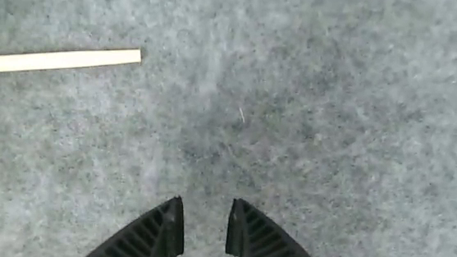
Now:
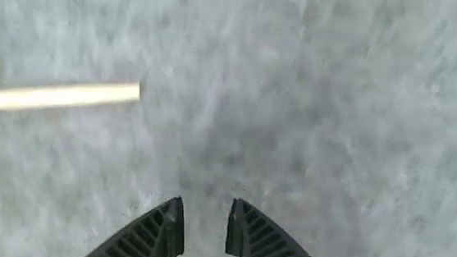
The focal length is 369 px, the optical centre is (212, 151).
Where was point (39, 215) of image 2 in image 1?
[39, 182]
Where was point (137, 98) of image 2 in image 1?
[138, 62]
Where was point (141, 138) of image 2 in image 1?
[142, 104]
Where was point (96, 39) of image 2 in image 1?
out of view
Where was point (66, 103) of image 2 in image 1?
[64, 66]
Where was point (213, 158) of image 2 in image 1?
[217, 125]
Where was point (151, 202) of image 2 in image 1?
[154, 170]
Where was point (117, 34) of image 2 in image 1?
out of view
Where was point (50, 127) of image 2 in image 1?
[48, 91]
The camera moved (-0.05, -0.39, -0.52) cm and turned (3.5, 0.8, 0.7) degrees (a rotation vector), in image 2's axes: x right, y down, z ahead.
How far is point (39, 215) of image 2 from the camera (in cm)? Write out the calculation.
Match in image 1: (39, 182)
Lens distortion: small
Corrected for the turn = (39, 182) rotated by (-3.5, -0.8, -0.7) degrees = (32, 207)
Disparity in y = 207 − 215 = -8 px, too small to triangulate
Depth ≈ 14.8 cm
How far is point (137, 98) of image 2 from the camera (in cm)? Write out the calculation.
Match in image 1: (138, 62)
Lens distortion: small
Corrected for the turn = (138, 62) rotated by (-3.5, -0.8, -0.7) degrees = (133, 86)
Disparity in y = 86 − 98 = -12 px
Pixels from centre = 86 − 151 = -65 px
Depth = (focal length × move down − pixels from centre × move ahead) / disparity = (369 × (-0.39) − (-65) × (-0.52)) / (-12) = (-143.91 − 33.8) / (-12) = -177.71 / (-12) = 14.8 cm
